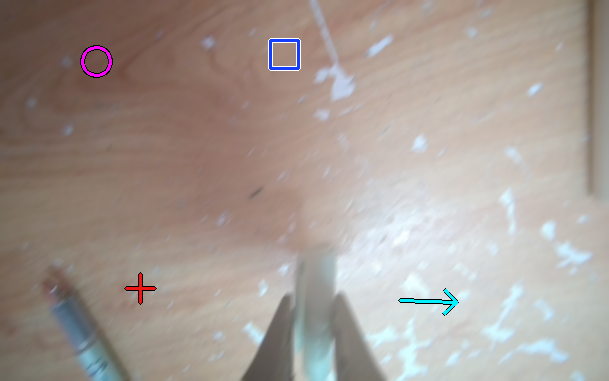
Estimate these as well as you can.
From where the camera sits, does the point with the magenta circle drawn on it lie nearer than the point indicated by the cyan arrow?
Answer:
Yes.
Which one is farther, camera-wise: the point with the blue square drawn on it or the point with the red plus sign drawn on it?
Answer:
The point with the red plus sign drawn on it.
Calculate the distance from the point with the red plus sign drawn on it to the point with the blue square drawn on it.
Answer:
Around 0.143 meters.
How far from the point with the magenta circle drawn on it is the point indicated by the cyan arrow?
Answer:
Around 0.210 meters.
